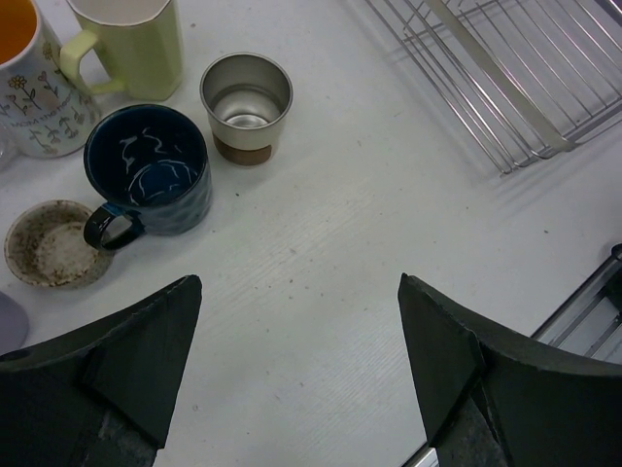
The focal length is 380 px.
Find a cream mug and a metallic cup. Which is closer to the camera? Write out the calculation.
Cream mug: pixel (132, 34), depth ~ 29.3 cm
Metallic cup: pixel (247, 92), depth ~ 36.9 cm
Compare the depths: 29.3 < 36.9
Closer: cream mug
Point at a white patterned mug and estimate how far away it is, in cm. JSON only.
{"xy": [51, 119], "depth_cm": 30.9}
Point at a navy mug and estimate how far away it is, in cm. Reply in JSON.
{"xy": [146, 153], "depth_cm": 33.2}
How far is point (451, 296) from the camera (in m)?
0.384
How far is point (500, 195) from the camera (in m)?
0.428
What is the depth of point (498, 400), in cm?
7.8
